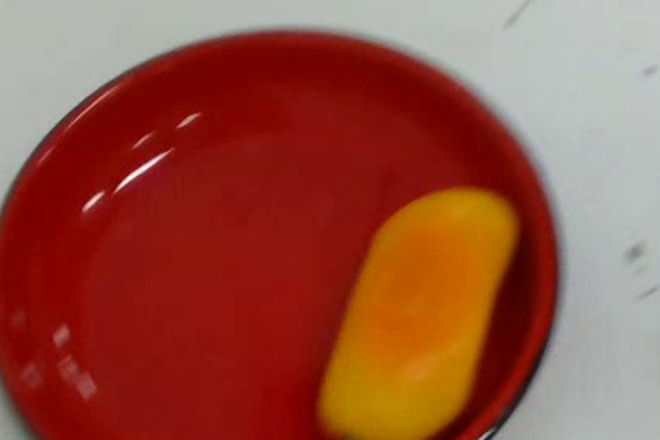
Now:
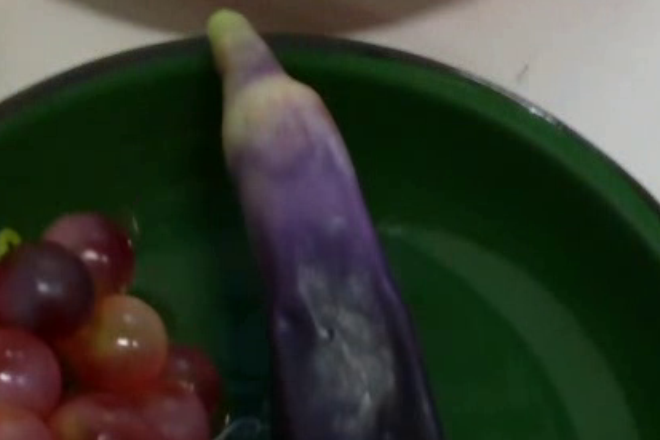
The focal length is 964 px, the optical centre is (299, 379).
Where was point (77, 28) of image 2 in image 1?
out of view
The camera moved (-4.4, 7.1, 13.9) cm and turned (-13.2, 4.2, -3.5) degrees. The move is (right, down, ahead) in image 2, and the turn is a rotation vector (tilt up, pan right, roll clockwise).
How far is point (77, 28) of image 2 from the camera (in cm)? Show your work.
In image 1: out of view, so can't triangulate
Depth by eye ≈ 26.2 cm
